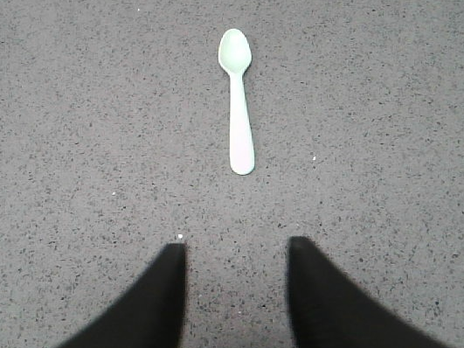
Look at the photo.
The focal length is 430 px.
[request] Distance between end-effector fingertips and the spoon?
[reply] approximately 33.2 cm
